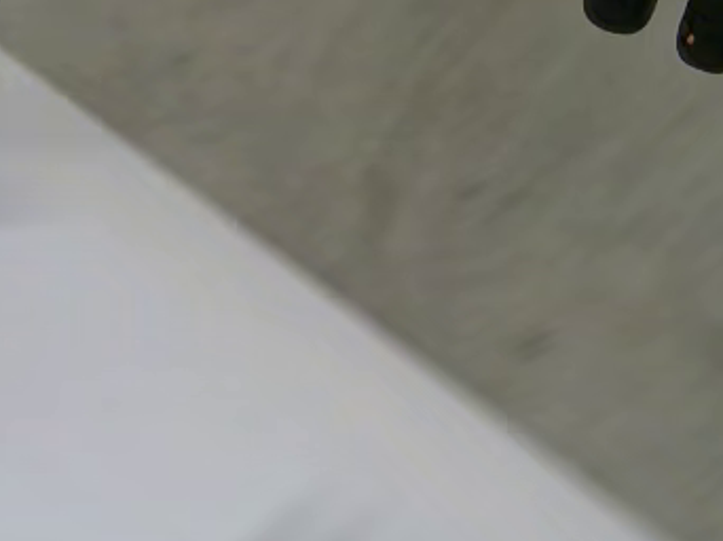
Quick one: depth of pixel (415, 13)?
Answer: Approximately 69.4 cm.
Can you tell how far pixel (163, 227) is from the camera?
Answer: Approximately 69.2 cm.
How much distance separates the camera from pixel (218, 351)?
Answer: Approximately 57.5 cm.
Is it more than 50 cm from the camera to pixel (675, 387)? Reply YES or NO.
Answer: YES.
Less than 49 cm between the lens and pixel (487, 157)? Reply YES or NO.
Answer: NO.
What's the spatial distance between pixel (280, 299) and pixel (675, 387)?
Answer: Approximately 32.3 cm.
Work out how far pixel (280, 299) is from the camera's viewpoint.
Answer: Approximately 70.2 cm.
